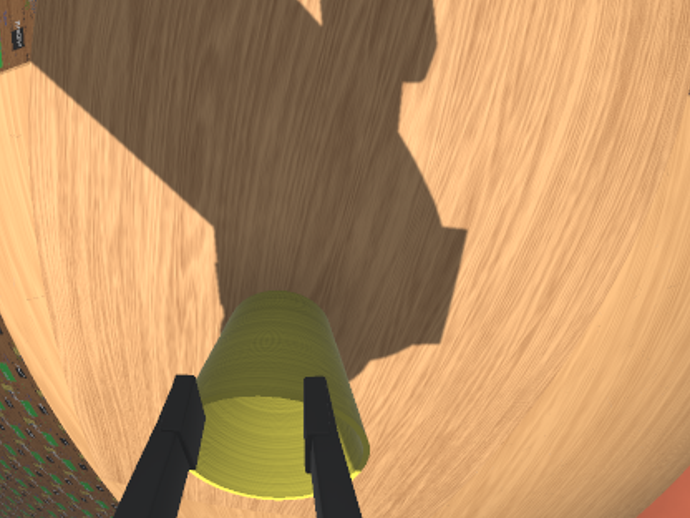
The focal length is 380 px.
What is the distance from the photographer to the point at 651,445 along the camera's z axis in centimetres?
38.7

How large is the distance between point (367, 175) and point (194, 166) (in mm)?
84

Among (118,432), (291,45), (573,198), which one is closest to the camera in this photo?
(291,45)

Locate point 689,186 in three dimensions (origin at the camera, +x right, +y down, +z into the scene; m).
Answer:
(0.257, -0.057, 0.201)

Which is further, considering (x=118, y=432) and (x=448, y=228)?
(x=118, y=432)

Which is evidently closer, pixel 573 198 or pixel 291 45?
pixel 291 45

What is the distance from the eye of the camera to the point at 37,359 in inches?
8.80

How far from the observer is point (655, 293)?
0.243 metres

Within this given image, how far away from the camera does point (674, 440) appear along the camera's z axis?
403 mm

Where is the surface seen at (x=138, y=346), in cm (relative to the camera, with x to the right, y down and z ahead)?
(-13.5, 5.7, 22.2)

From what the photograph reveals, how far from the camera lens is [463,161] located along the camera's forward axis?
18.4 cm

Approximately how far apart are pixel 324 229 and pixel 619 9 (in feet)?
0.710

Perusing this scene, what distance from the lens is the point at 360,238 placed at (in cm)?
20.0

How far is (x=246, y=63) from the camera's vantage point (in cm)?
15.3

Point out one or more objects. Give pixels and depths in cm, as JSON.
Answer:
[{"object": "cup", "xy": [271, 427], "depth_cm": 20.0}]

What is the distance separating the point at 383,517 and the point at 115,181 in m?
0.418

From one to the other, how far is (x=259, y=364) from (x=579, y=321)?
23.1 cm

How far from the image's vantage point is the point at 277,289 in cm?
21.0
